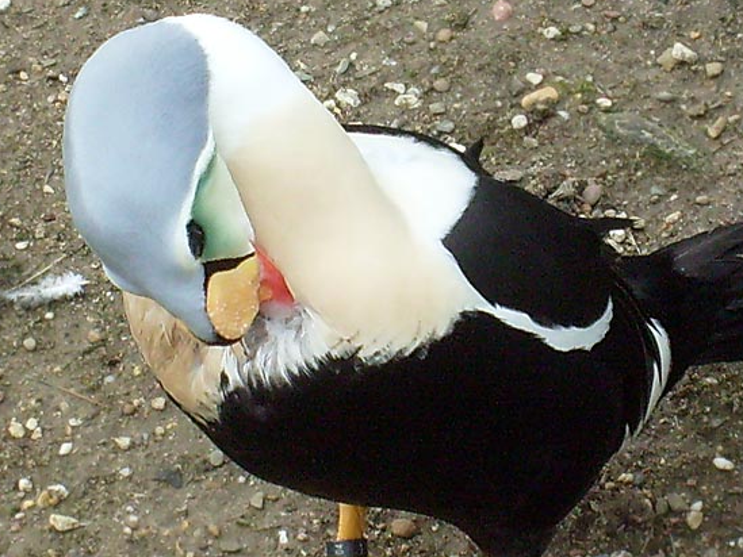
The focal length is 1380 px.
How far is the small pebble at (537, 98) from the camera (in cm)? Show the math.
Opposite edges: (521, 107), (558, 91)
Actual size ~ 10.4 cm
Size in pixels = sqrt((558 - 521)**2 + (107 - 91)**2) = 40 px
Depth = focal length * actual size / size in pixels = 1380 * 10.4 / 40 = 358.8 cm
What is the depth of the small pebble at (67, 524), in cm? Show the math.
Opposite edges: (48, 518), (82, 525)
Actual size ~ 7.7 cm
Size in pixels = sqrt((82 - 48)**2 + (525 - 518)**2) = 35 px
Depth = focal length * actual size / size in pixels = 1380 * 7.7 / 35 = 303.6 cm
